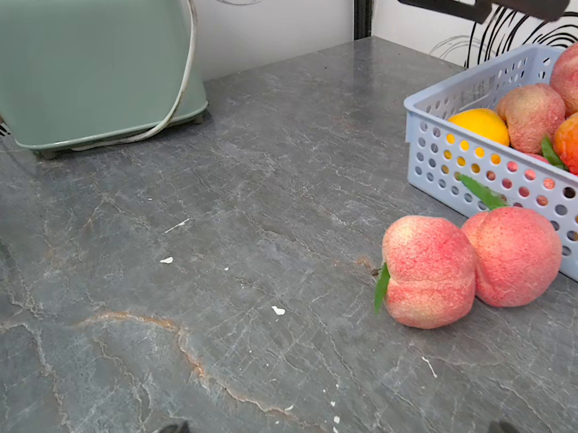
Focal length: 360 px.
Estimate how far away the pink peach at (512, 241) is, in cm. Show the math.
Physical span: about 6.4 cm
Edges: (505, 207), (526, 303)
Span in pixels = sqrt((526 - 505)^2 + (303 - 207)^2) = 98 px
Depth = focal length * physical span / span in pixels = 360 * 6.4 / 98 = 23.5 cm
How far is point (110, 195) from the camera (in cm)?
38.5
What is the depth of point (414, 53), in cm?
69.0
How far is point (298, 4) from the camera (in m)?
0.718
